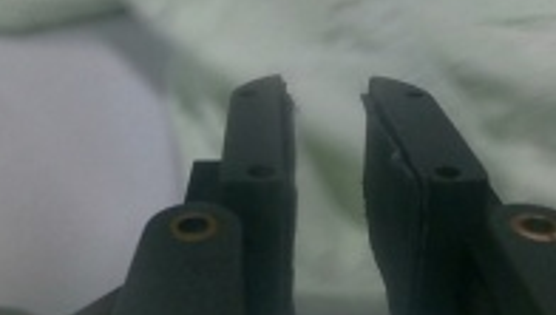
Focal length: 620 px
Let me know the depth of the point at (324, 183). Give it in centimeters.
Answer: It's 14.9 centimeters away.
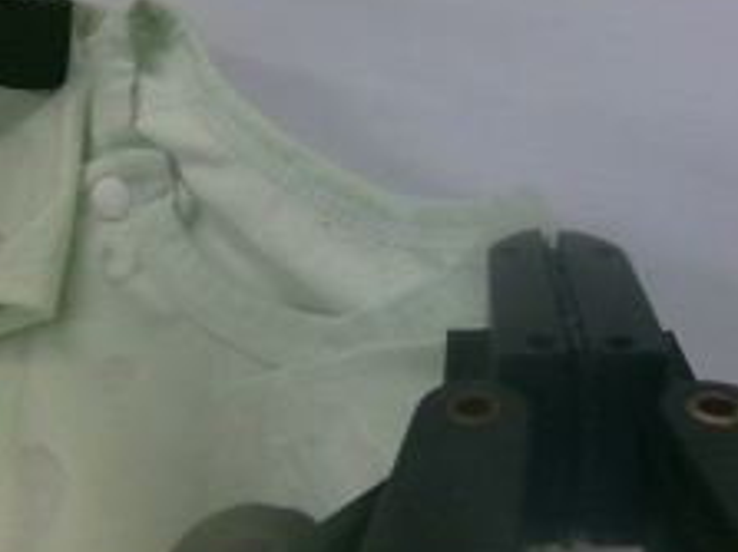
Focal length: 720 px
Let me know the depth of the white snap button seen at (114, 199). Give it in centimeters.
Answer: It's 18.9 centimeters away.
